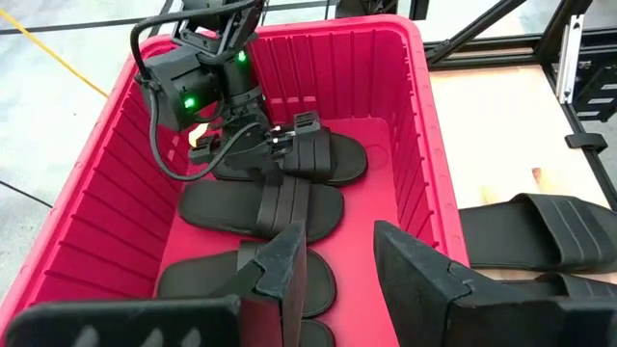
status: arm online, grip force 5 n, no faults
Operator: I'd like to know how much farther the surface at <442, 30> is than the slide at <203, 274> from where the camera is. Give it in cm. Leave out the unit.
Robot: 25.1
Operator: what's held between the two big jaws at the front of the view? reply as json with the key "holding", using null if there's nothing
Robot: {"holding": null}
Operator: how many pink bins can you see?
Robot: there's one pink bin.
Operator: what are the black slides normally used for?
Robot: wearing on your feet
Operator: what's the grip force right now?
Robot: 5 n
